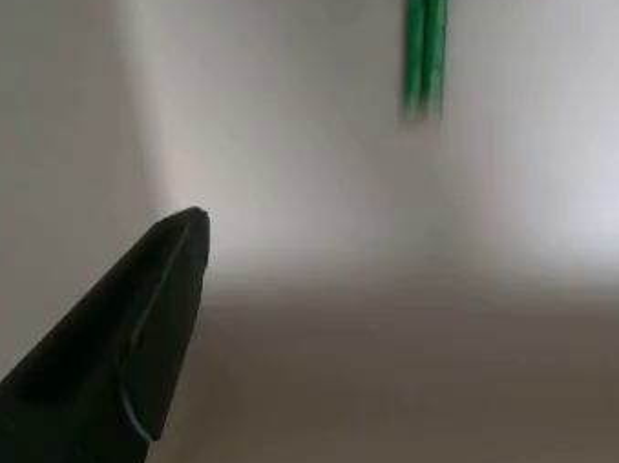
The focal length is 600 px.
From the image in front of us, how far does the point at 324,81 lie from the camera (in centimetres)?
24.2

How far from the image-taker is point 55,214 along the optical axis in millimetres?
205

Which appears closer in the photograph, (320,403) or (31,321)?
(31,321)

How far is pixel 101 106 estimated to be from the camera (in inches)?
8.83

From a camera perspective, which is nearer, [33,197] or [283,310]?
[33,197]

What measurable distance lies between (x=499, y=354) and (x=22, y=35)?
0.722 feet

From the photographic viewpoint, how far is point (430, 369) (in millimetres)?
272

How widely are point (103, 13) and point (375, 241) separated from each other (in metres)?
0.136

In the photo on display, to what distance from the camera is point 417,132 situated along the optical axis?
0.242m

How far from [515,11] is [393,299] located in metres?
0.132

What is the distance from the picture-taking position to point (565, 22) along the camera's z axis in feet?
0.701

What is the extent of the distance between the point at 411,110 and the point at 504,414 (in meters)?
0.138

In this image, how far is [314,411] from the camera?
0.267 metres

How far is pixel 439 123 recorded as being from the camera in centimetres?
23.9

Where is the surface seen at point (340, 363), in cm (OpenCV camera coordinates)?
(1.5, 6.3, 28.3)

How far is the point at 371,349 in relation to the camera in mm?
279

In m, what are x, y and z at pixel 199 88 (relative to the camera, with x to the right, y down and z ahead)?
(-0.043, -0.057, 0.248)

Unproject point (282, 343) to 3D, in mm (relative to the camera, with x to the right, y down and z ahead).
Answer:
(-12, 54, 288)

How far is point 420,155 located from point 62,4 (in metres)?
0.137

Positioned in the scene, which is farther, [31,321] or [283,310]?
[283,310]

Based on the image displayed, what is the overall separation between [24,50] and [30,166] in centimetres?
3.4
